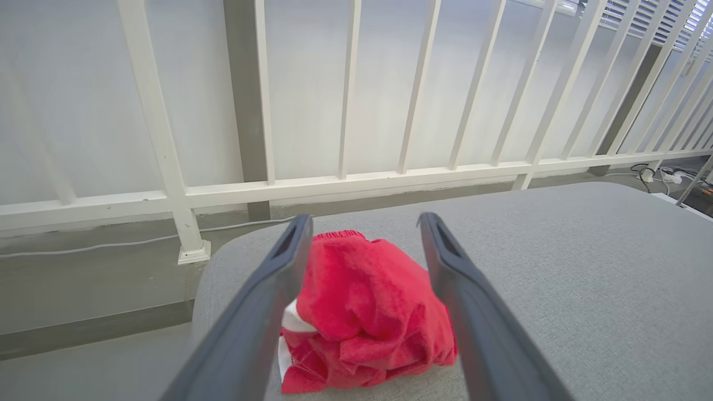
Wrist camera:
Q: Which one is closer up, the point at (52, 109) or the point at (527, 99)?
A: the point at (527, 99) B: the point at (52, 109)
A: B
Q: Which one is closer up, the point at (84, 32) or the point at (425, 114)?
A: the point at (84, 32) B: the point at (425, 114)
A: A
Q: Which one is closer up, the point at (491, 24) or the point at (136, 293)?
A: the point at (136, 293) B: the point at (491, 24)
A: A
Q: How far away does the point at (623, 291) sit from the point where this was shot?
A: 411 millimetres B: 279 millimetres
A: B
Q: Tell me how far it is between the point at (527, 99) and the point at (425, 114).
A: 726 millimetres B: 411 millimetres
A: B
